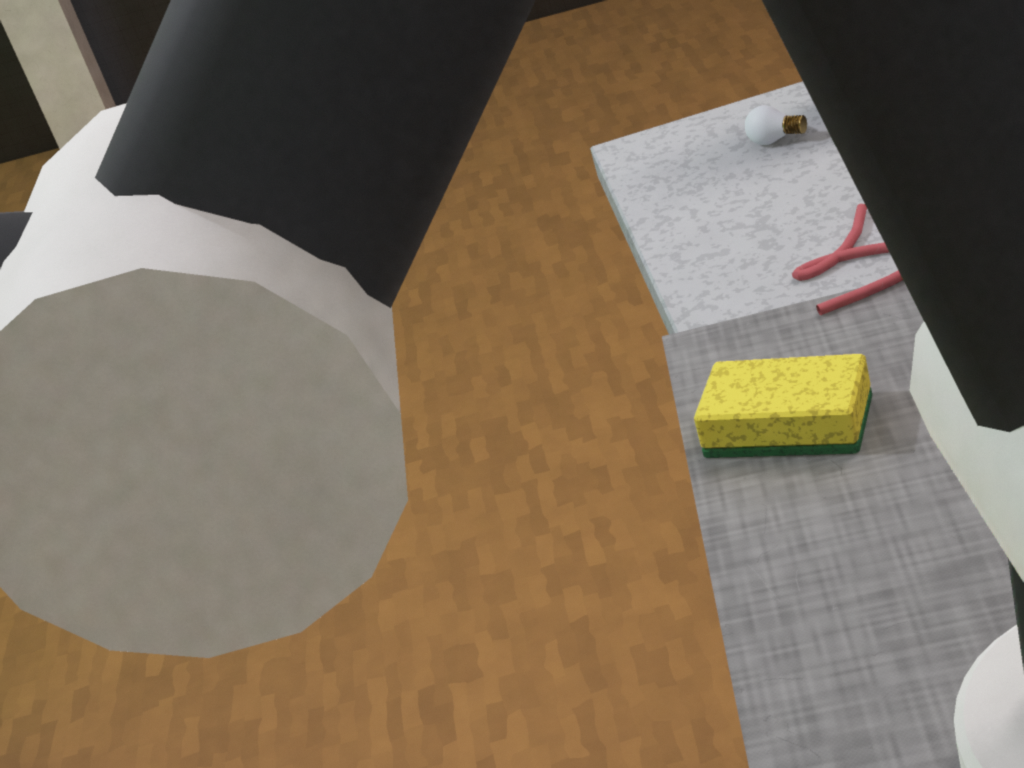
[request] Where along the depth axis is the bulb at (772, 125), counting from the camera (metres)? Round it.
[reply] Approx. 1.14 metres.
[request] Where along the depth axis is the sponge at (785, 407), counting from the camera (metres)? Round it.
[reply] Approx. 0.82 metres.
[request] Where along the depth axis is the surface at (143, 247), counting from the camera (metres)? Round it.
[reply] Approx. 0.33 metres.
[request] Where along the depth axis is the surface at (530, 41), counting from the camera (metres)? Round it.
[reply] Approx. 3.72 metres.
[request] Where along the depth axis is the surface at (368, 35), counting from the camera (metres)? Round it.
[reply] Approx. 0.35 metres.
[request] Where along the depth axis is the surface at (163, 735), counting from the camera (metres)? Round it.
[reply] Approx. 1.94 metres.
